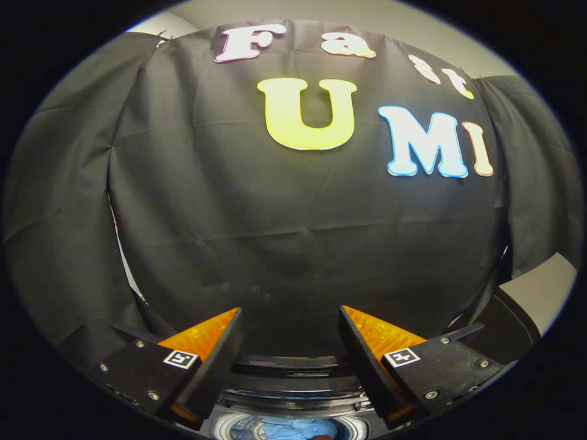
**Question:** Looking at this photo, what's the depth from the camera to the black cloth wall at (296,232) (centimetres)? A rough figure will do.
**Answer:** 62

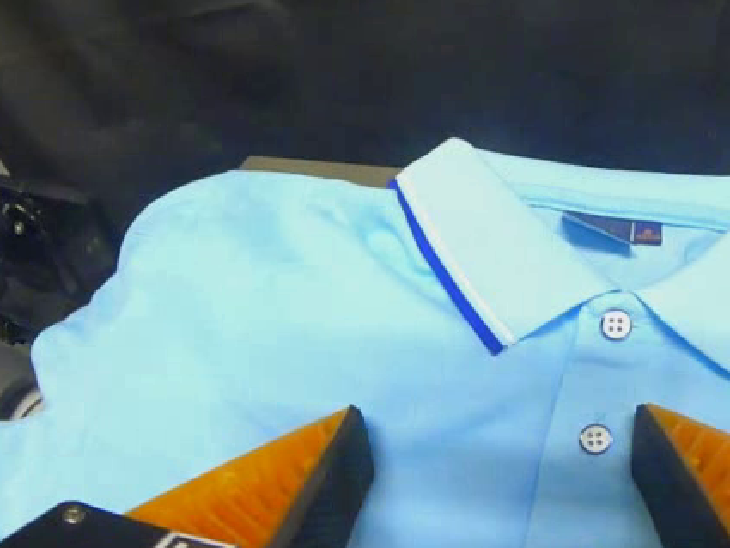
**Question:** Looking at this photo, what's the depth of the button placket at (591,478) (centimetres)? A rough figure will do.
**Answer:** 13

